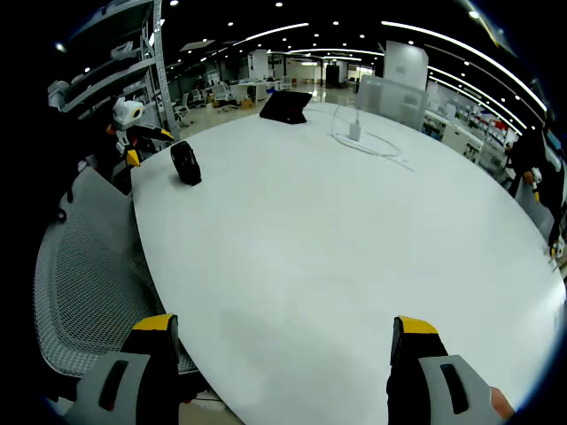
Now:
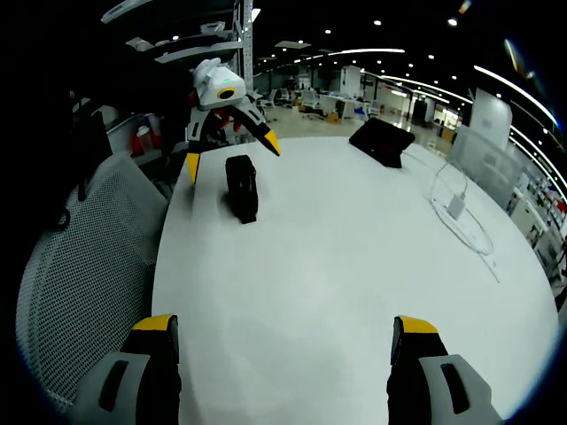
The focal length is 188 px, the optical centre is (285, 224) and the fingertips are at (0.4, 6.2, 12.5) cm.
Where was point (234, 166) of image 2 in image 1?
[176, 150]
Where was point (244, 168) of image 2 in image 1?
[185, 149]
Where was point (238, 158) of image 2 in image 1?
[179, 144]
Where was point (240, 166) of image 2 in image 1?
[182, 148]
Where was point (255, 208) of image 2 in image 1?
[199, 173]
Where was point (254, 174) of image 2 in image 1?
[192, 151]
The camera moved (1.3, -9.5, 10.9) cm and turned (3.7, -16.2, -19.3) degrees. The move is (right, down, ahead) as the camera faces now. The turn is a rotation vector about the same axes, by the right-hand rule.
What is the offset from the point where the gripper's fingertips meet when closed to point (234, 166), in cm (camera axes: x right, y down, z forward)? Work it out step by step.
Match in image 1: (176, 150)
Lens distortion: too large to triangulate
Depth ≈ 29.3 cm
Right of the camera ≈ -8.5 cm
Down from the camera ≈ -9.7 cm
From the fingertips = (right, down, depth) − fingertips = (-8.5, -9.7, 29.3) − (0.4, 6.2, 12.5) = (-8.9, -15.9, 16.8) cm
Would closing now pinch that exact spot? no
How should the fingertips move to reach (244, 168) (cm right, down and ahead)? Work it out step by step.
Match in image 1: (185, 149)
Lens distortion: too large to triangulate
Depth ≈ 29.3 cm
Right of the camera ≈ -6.8 cm
Down from the camera ≈ -9.1 cm
From the fingertips = (right, down, depth) − fingertips = (-6.8, -9.1, 29.3) − (0.4, 6.2, 12.5) = (-7.2, -15.3, 16.8) cm
Would closing now pinch that exact spot? no
